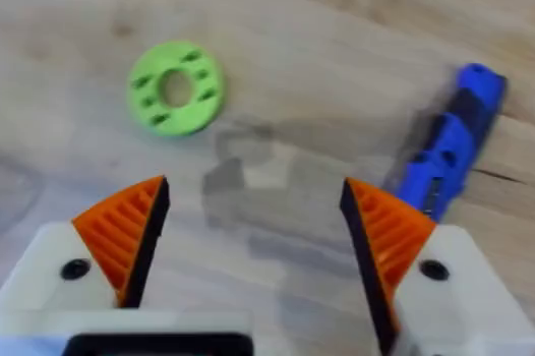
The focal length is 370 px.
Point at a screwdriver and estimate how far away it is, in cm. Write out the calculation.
Location: (448, 142)
Endpoints: (432, 127), (478, 154)
Apparent size = sqrt((478 - 432)^2 + (154 - 127)^2) = 53 px
True size ≈ 4.7 cm
Distance = focal length * true size / apparent size = 370 * 4.7 / 53 = 32.8 cm
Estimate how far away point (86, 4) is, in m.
0.370
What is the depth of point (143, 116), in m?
0.359
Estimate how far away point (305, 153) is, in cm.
37.9
